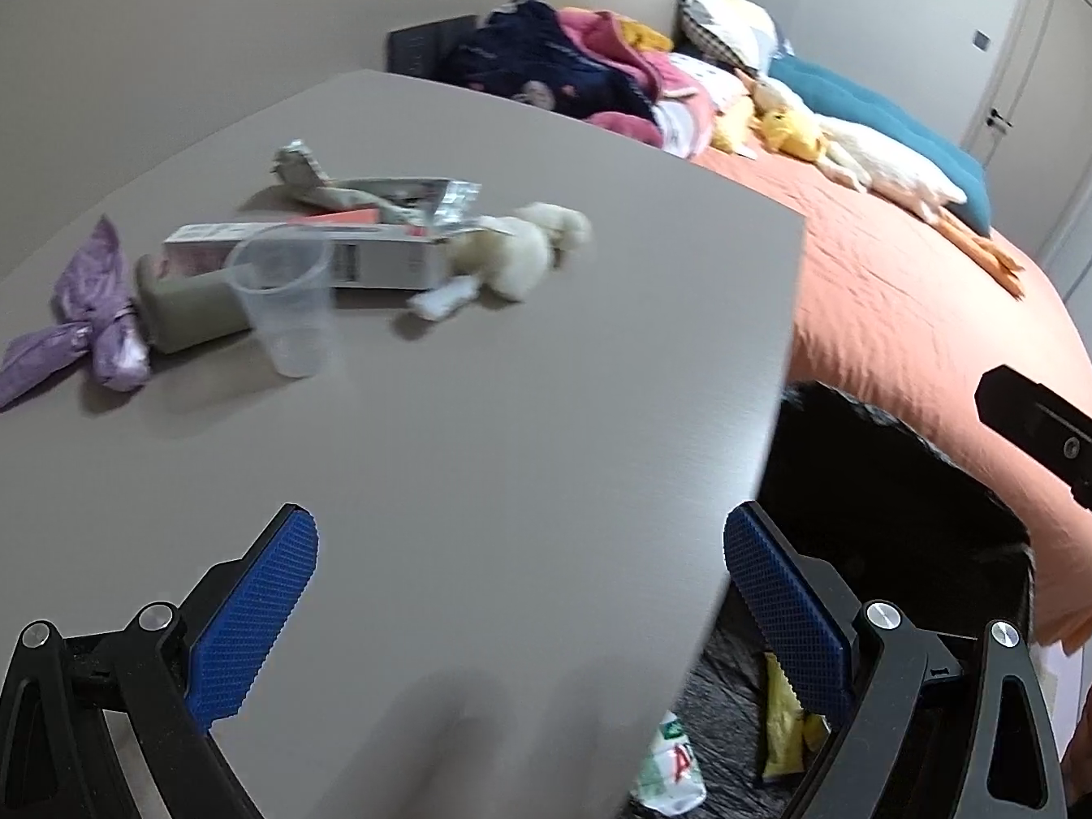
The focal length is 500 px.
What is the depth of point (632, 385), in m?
0.23
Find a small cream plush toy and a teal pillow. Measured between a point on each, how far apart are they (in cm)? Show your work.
Small cream plush toy: pixel (505, 257), depth ~ 23.7 cm
Teal pillow: pixel (835, 96), depth ~ 131.5 cm
Gap across the image ~ 145.8 cm
Depth gap = 131.5 - 23.7 = 107.8 cm
Straight-line distance = sqrt(gap across the image**2 + depth gap**2) = sqrt(145.8**2 + 107.8**2) = 181.3 cm
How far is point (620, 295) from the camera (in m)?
0.26
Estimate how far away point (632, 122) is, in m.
0.49
